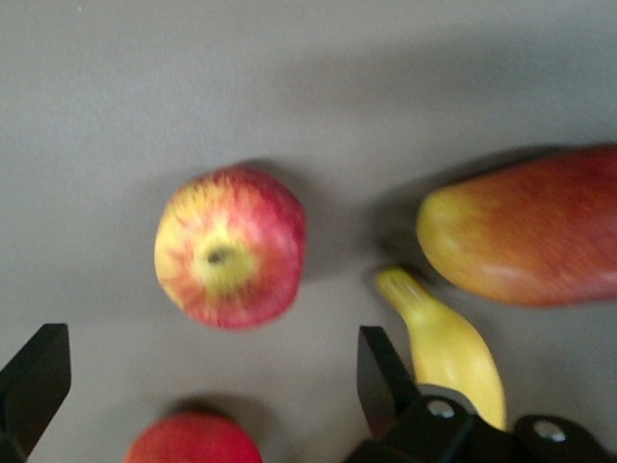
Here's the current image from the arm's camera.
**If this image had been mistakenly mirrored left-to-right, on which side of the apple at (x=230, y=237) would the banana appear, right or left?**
left

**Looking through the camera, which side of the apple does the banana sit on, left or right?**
right

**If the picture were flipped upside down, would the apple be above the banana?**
no

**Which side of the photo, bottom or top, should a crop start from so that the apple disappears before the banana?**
top

